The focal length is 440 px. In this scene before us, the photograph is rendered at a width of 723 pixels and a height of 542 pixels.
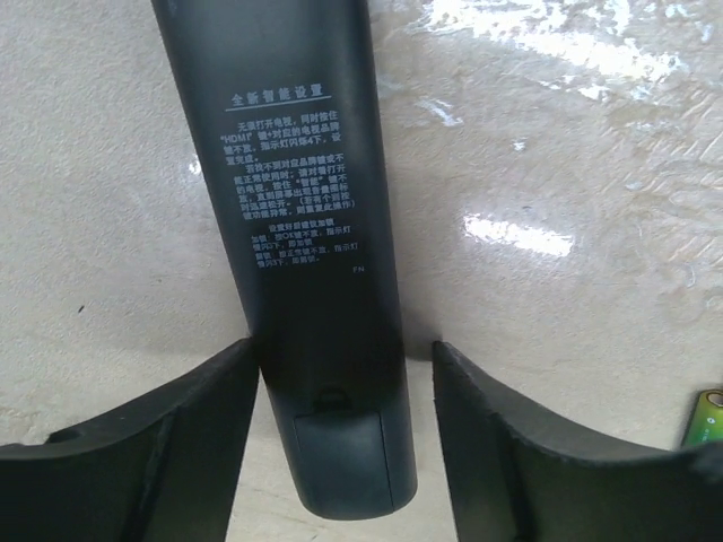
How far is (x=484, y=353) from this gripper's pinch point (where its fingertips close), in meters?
0.048

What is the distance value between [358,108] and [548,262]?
0.247 feet

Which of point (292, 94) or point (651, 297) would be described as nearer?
point (292, 94)

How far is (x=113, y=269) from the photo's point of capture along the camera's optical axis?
13.7 cm

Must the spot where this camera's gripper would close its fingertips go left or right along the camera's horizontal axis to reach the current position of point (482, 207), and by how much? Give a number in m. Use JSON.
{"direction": "right", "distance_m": 0.041}

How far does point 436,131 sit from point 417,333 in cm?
6.6

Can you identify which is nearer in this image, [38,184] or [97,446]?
[97,446]

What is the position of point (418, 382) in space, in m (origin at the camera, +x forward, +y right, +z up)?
(0.159, 0.018, -0.039)

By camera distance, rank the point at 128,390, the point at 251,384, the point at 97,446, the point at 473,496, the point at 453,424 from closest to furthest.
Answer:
the point at 97,446 → the point at 473,496 → the point at 453,424 → the point at 251,384 → the point at 128,390

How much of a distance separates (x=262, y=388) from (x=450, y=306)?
2.94 inches

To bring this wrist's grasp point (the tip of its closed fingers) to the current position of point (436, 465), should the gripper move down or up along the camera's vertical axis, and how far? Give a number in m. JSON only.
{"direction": "down", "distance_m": 0.054}

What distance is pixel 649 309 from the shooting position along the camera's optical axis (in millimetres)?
144

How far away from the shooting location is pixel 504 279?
138 mm

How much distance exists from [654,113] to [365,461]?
0.433 feet

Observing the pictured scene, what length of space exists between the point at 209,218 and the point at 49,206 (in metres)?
0.047

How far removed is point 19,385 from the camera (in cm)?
16.0

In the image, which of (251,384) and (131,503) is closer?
(131,503)

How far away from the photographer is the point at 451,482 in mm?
114

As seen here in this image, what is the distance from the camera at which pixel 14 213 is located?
0.128 m

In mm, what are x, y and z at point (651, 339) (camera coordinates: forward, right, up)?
(150, 97, -22)

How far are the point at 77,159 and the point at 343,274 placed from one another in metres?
0.081

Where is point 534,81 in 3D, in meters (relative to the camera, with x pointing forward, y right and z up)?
(0.111, 0.042, 0.049)

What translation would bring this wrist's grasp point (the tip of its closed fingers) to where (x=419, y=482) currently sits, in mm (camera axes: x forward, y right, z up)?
(38, 30, -64)

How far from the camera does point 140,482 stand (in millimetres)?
69

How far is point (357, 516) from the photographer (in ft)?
0.508

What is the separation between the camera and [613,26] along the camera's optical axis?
0.105 meters

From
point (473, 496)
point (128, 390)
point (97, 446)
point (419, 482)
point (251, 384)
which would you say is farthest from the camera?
point (419, 482)
